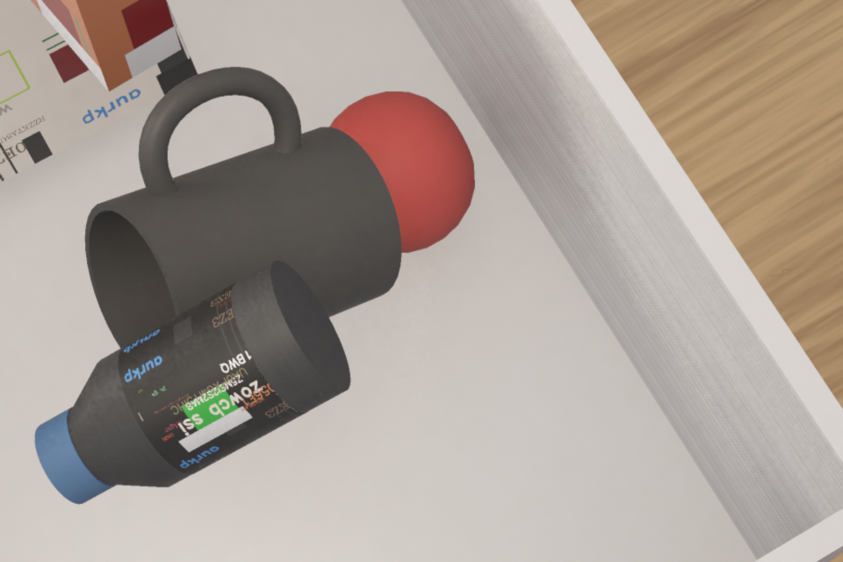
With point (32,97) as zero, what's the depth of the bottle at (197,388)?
-14.1 cm
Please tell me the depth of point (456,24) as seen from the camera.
70.5 cm
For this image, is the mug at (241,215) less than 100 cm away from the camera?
Yes
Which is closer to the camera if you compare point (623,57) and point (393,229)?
Point (393,229)
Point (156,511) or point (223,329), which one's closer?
Point (223,329)
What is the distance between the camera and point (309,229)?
63.6 cm
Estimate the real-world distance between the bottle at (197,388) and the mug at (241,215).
7.9 cm
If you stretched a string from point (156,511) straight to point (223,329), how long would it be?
16.2 cm
